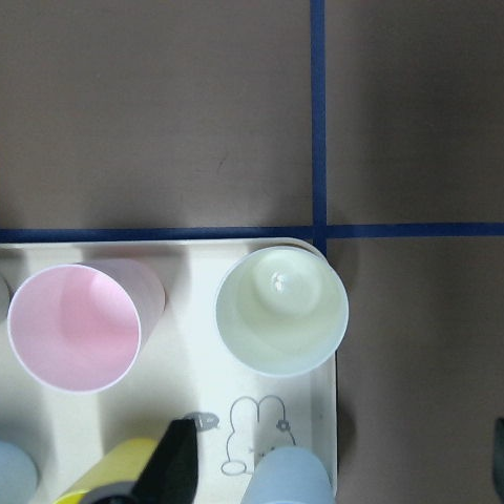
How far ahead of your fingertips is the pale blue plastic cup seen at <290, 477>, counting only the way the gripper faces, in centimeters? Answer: around 15.3cm
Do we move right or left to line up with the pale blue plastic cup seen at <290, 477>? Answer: left
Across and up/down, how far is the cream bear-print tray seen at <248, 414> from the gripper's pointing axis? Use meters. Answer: left: 0.061m; down: 0.085m
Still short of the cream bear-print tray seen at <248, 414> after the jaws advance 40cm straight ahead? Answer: no
